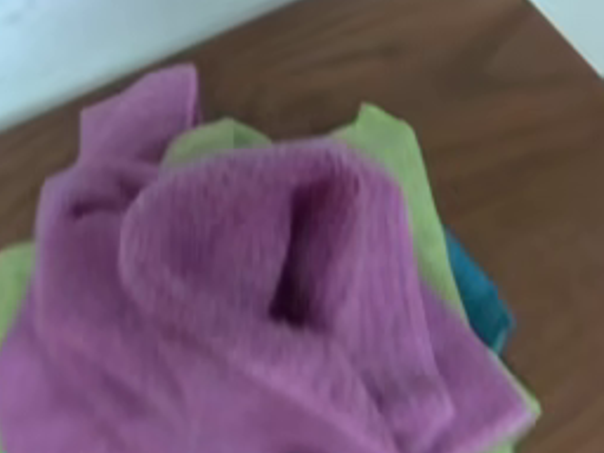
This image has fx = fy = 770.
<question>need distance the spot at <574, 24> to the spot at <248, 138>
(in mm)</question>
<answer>Somewhere around 510 mm.</answer>
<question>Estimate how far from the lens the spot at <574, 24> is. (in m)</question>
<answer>It's roughly 0.75 m from the lens.</answer>
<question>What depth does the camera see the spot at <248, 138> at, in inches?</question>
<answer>I'd say 14 in.</answer>
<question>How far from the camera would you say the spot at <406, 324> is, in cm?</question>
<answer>It's about 28 cm away.</answer>
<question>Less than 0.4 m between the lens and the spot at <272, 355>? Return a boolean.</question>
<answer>True</answer>
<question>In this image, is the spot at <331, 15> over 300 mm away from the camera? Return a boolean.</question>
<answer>True</answer>
